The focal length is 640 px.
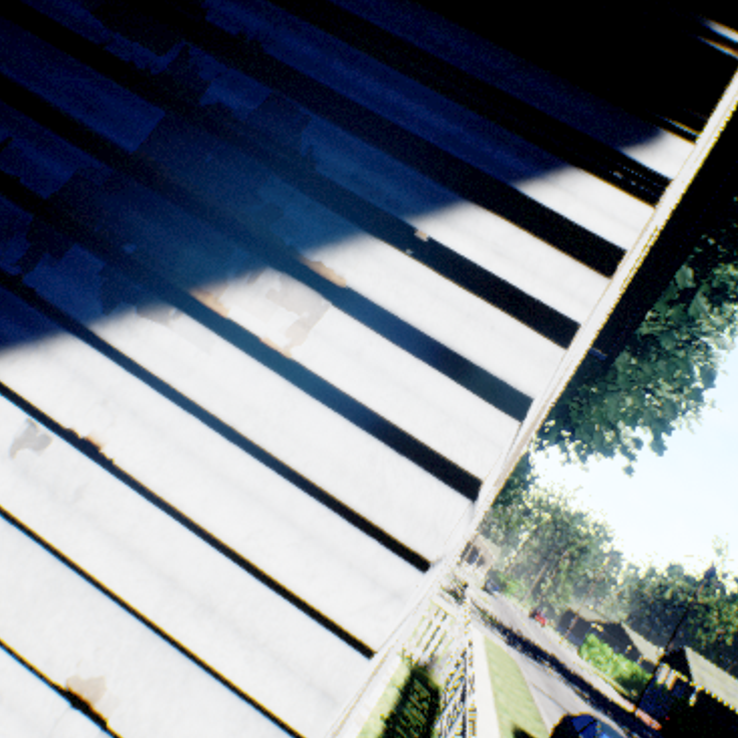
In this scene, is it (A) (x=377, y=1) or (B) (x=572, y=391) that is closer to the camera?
(A) (x=377, y=1)

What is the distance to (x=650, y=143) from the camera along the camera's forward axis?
1.74 m

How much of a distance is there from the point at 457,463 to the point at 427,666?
16672 mm

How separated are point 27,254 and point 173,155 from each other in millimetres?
485

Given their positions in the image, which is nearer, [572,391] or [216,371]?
[216,371]

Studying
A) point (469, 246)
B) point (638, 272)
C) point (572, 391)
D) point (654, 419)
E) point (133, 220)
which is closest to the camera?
point (469, 246)

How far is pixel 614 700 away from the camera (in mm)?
43039

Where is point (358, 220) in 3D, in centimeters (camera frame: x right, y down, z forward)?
(-2, -41, 180)

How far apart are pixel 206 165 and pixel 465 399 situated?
101 cm

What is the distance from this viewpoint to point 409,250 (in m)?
1.75

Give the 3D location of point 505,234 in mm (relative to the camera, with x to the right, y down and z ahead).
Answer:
(379, -368, 1726)

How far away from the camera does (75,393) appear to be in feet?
5.85

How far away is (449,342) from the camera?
1668 mm

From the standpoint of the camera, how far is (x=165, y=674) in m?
1.56

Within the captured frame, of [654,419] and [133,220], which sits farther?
[654,419]

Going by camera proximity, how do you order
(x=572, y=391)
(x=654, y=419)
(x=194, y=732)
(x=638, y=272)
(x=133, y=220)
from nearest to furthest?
(x=194, y=732), (x=133, y=220), (x=638, y=272), (x=654, y=419), (x=572, y=391)

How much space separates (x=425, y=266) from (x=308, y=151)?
0.49m

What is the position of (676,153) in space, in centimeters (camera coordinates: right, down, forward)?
(87, -60, 172)

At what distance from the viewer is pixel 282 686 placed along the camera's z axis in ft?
4.95

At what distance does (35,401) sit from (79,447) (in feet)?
0.60

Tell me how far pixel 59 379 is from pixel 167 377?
29 centimetres

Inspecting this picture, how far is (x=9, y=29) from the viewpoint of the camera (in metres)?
2.15

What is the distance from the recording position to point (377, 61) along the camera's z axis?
1.93m
